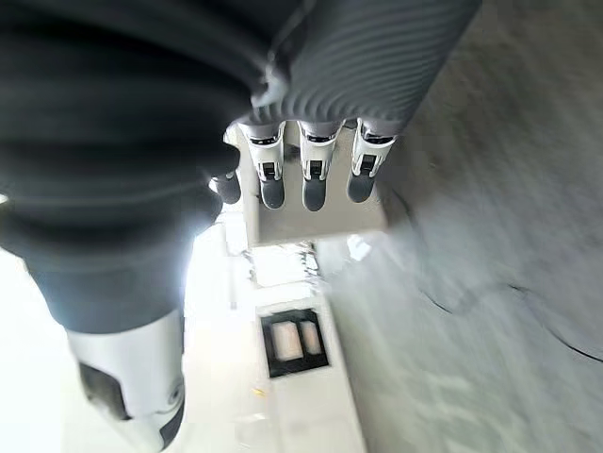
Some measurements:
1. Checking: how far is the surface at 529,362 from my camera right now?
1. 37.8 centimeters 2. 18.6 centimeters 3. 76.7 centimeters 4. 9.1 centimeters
3. 76.7 centimeters
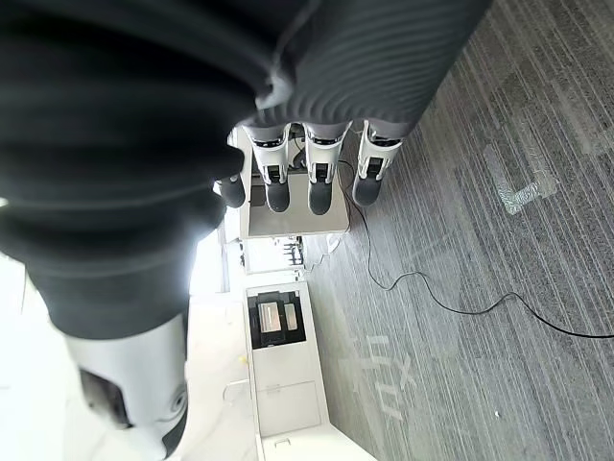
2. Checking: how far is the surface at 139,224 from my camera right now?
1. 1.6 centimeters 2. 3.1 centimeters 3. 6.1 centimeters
3. 6.1 centimeters
